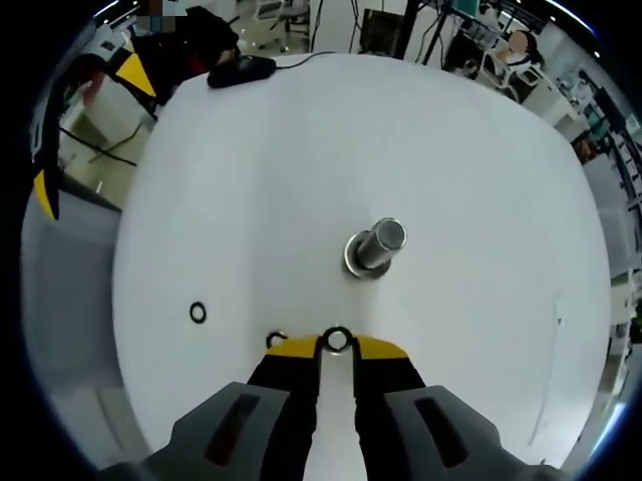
What depth would a depth sensor at the camera report for the washer at (x=329, y=339)? Answer: ~12 centimetres
Guess how far the upright bolt at (x=376, y=249) is from the lens. Answer: ~11 centimetres
depth from camera for the spot at pixel (x=289, y=193) Answer: ~18 centimetres
From where this photo was taken, how far away is the spot at pixel (x=211, y=337)? Answer: ~14 centimetres
the depth at the spot at pixel (x=400, y=297)? Answer: ~16 centimetres
How far would I have to move to get from the upright bolt at (x=376, y=249) to the washer at (x=329, y=339) in a straight line? Answer: ~6 centimetres
